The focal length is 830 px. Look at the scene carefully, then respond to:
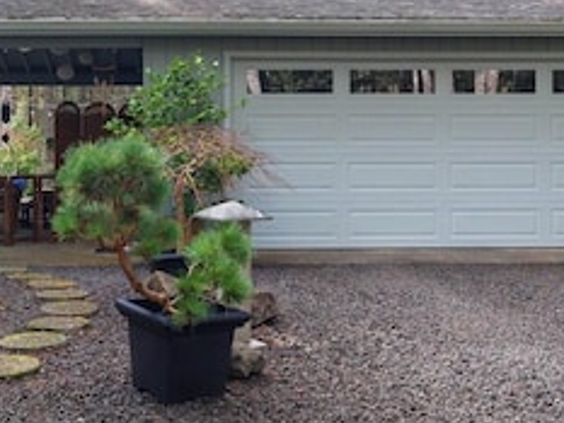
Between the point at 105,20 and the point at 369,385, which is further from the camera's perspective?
the point at 105,20

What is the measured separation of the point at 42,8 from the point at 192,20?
4.88ft

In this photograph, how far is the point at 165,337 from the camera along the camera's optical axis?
3.52 m

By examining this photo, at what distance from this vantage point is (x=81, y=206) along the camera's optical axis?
350 centimetres

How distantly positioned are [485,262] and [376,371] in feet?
12.3

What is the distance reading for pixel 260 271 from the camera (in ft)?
23.2

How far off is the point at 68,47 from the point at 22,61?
1.96m

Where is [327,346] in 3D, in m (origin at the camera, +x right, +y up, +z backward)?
(0.24, -0.73, -4.66)

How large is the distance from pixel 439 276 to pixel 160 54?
10.5 ft

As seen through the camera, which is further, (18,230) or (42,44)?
(18,230)

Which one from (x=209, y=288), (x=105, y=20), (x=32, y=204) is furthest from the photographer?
(x=32, y=204)

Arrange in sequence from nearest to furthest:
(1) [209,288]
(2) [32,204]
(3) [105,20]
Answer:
(1) [209,288] < (3) [105,20] < (2) [32,204]

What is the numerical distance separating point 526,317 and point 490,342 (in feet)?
2.48

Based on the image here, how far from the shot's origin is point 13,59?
30.0ft

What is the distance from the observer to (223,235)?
11.6ft

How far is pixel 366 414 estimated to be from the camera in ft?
11.8

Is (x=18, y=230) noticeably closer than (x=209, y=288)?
No

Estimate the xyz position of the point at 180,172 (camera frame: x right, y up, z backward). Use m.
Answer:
(-0.63, 0.24, -5.03)

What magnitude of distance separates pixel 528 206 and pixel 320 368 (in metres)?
4.71

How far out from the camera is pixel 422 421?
352cm

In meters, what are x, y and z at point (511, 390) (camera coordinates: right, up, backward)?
(1.04, -0.81, -4.00)

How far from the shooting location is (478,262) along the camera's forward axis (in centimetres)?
770

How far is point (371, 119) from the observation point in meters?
8.02
